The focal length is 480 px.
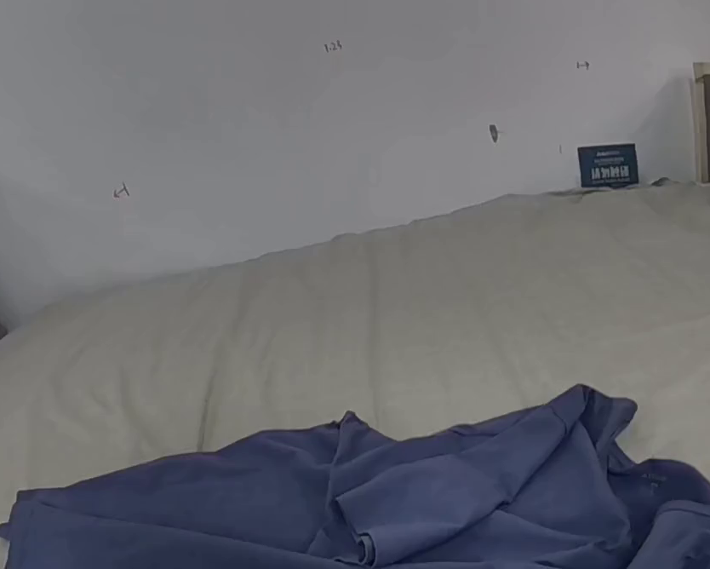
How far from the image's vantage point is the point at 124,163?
3.997 feet

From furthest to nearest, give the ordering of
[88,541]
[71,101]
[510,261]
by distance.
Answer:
[71,101]
[510,261]
[88,541]

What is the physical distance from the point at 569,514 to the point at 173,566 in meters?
0.305

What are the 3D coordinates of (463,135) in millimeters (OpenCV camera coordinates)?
(275, -384, 1201)

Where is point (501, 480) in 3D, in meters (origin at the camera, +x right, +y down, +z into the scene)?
(0.115, 0.144, 0.340)

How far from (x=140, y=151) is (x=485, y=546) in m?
1.254

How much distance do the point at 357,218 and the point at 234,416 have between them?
0.837 metres

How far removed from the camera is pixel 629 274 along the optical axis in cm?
65.2

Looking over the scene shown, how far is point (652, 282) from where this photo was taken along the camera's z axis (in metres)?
0.618

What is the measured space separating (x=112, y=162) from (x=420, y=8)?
88.3 centimetres

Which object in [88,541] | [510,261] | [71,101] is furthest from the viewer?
[71,101]

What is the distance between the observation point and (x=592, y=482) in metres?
0.317

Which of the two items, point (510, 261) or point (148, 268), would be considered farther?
point (148, 268)

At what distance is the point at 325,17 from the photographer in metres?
1.105

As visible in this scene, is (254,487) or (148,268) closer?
(254,487)

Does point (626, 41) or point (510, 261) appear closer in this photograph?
point (510, 261)

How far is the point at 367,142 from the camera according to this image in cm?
121.1

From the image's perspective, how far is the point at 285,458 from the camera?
1.358ft

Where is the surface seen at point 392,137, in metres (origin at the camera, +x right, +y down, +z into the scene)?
(0.098, -0.373, 1.205)

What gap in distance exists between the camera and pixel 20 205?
1244 millimetres

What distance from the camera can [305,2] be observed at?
3.579 feet

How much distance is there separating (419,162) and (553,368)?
2.754ft

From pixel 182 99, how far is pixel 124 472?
3.330 ft
